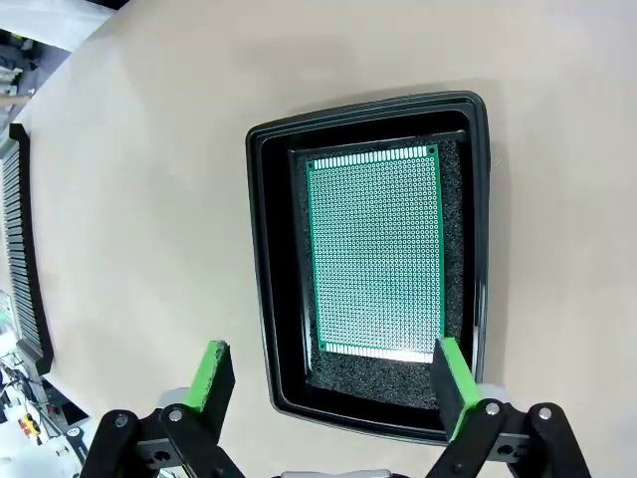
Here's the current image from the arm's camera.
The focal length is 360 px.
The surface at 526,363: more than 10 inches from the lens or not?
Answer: no
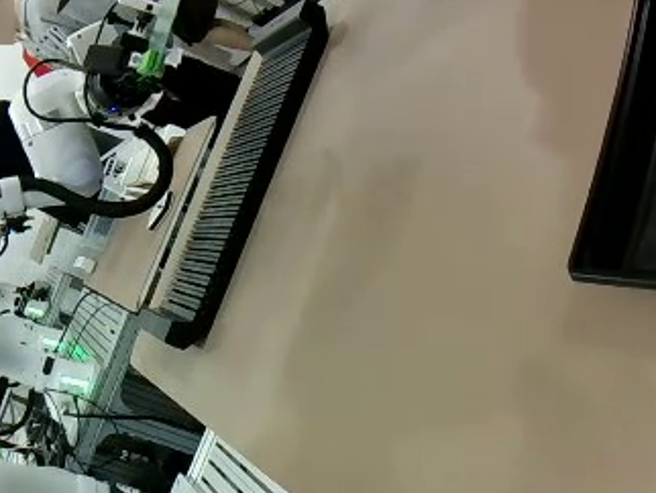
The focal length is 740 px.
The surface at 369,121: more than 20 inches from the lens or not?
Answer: yes
